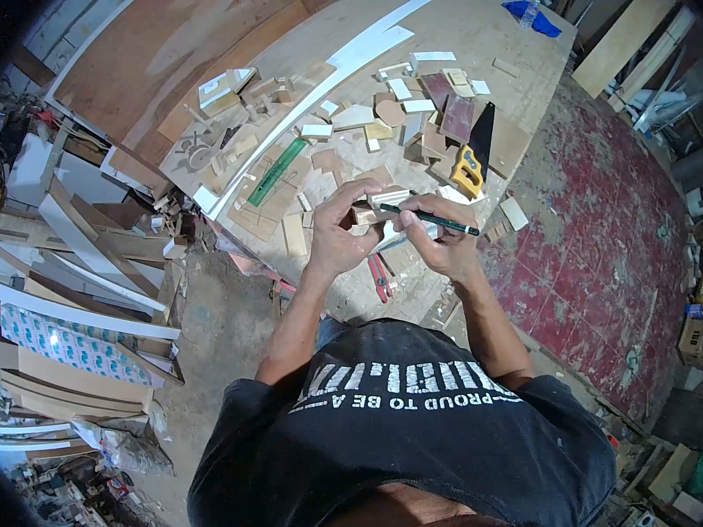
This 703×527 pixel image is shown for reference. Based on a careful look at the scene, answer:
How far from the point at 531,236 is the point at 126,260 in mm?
2544

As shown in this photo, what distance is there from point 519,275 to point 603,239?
83.8 cm

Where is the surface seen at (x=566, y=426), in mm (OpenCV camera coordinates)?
(217, 165, 170)

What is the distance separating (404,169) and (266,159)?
44.0 centimetres

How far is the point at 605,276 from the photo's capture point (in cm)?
122.5

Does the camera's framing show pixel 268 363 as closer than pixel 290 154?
Yes

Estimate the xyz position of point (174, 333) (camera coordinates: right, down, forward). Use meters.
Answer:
(-1.228, 0.466, 1.525)

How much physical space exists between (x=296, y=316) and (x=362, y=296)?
401 mm

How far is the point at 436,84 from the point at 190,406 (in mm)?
2244

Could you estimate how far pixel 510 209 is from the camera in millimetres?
1286

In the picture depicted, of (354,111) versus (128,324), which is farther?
(128,324)

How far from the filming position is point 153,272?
1.517 metres

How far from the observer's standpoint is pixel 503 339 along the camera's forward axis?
1.123 ft

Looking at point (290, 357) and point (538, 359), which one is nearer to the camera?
point (290, 357)

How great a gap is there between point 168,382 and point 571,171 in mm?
3185

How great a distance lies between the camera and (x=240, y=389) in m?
0.334

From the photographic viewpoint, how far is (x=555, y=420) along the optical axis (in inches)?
7.12

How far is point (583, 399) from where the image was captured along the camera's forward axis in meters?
1.164

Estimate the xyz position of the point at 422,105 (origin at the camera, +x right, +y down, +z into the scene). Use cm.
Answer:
(23.2, -53.9, 78.2)

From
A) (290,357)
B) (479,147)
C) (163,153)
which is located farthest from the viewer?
(163,153)

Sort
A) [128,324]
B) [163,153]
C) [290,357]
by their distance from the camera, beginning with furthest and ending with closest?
[128,324] > [163,153] > [290,357]

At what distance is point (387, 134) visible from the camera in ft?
2.552

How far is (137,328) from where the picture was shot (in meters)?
1.282
